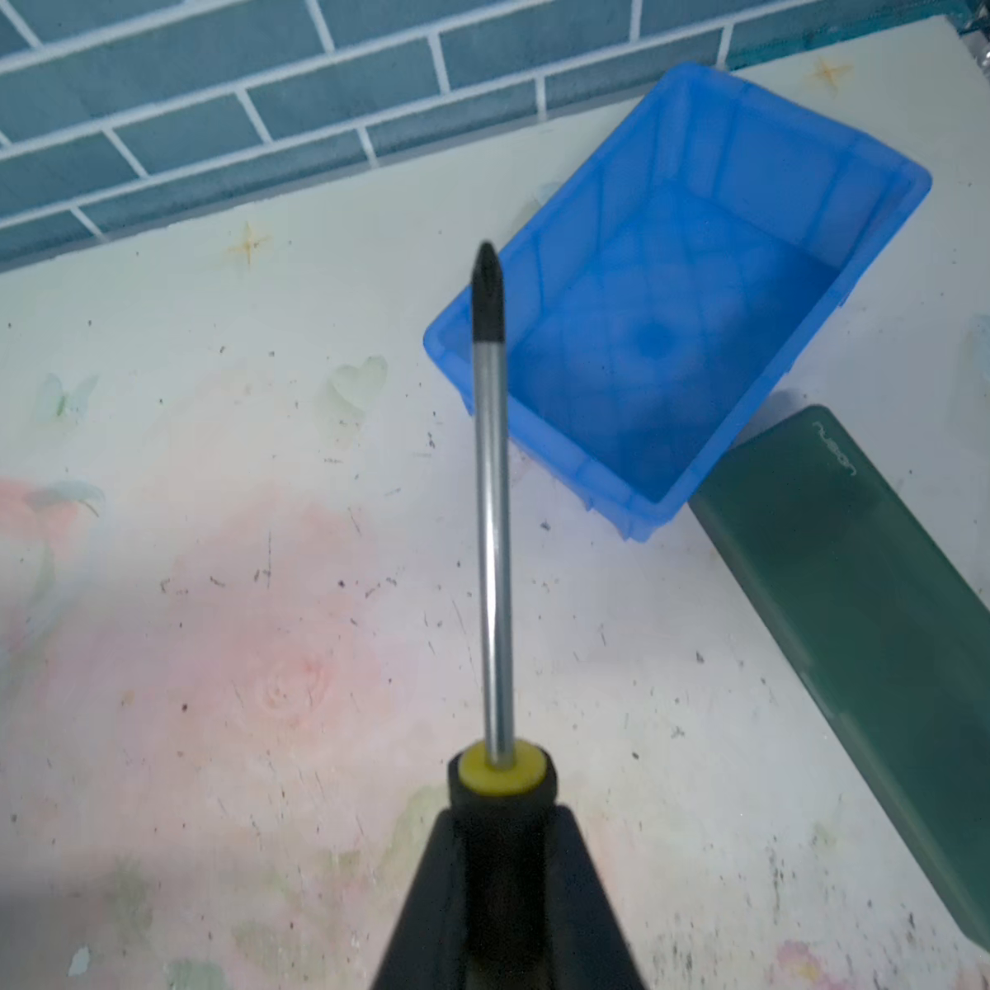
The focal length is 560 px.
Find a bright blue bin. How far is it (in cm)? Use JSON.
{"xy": [691, 256], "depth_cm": 31.9}
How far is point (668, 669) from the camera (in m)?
0.256
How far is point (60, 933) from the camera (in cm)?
25.6
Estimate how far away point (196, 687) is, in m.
0.286
